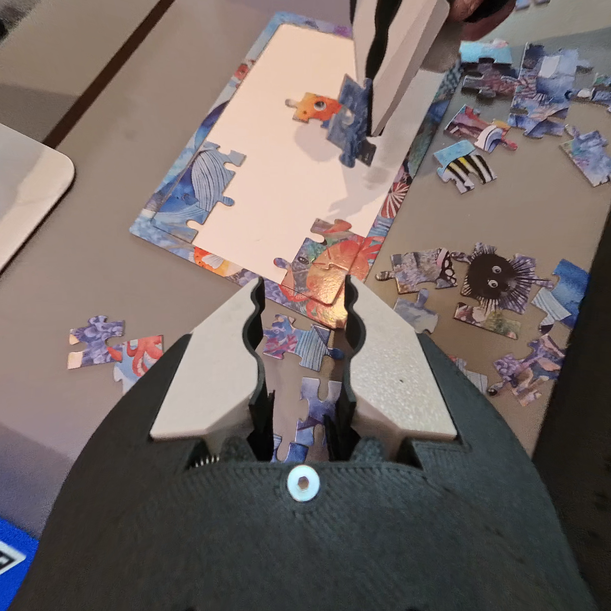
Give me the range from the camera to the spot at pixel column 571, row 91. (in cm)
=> 23.5 cm
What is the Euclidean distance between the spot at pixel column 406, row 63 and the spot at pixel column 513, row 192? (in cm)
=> 14.6 cm
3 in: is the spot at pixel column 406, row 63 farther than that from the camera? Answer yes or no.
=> Yes
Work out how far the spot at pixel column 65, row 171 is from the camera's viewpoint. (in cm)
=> 25.7 cm
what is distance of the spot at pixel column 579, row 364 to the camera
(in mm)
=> 174 mm
